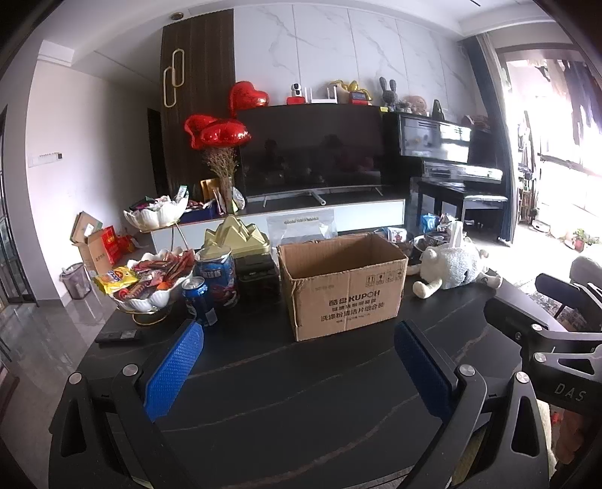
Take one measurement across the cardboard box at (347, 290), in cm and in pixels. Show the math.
Real span ≈ 20.8 cm
Edges: (339, 236), (353, 328)
Span in the image = sqrt((353 - 339)^2 + (328 - 236)^2) = 93 px
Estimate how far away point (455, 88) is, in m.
1.601
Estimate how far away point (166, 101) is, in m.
1.343
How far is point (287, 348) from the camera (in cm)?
43.1
